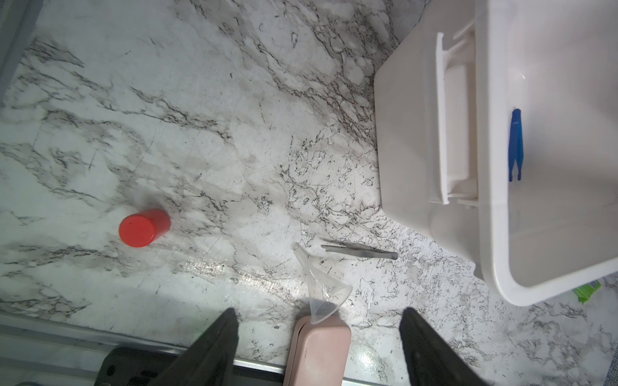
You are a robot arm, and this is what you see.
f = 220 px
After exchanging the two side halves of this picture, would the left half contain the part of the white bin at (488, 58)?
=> yes
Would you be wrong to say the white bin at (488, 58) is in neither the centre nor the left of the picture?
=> no
